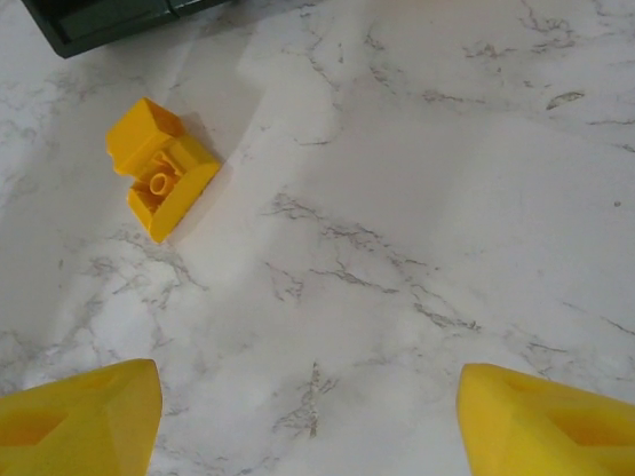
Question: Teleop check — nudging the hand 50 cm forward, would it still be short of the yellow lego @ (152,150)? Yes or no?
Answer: No

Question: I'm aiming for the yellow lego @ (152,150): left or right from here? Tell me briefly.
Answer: Pretty sure it's left.

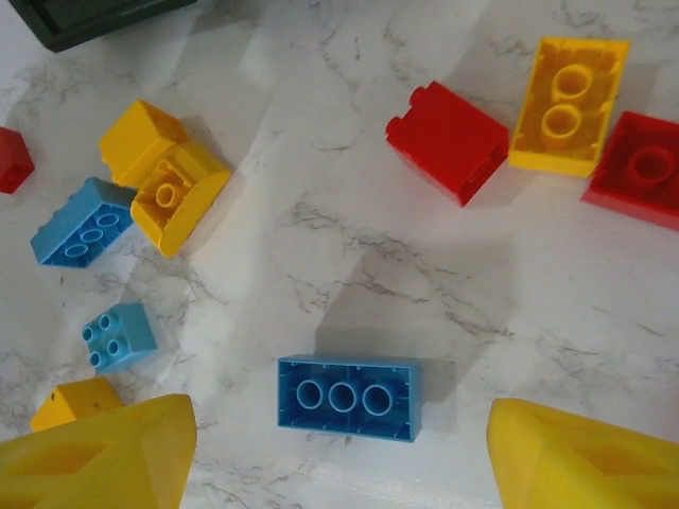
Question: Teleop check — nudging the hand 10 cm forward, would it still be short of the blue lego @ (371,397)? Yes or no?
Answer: No

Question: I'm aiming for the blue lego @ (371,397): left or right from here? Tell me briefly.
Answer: Pretty sure it's right.

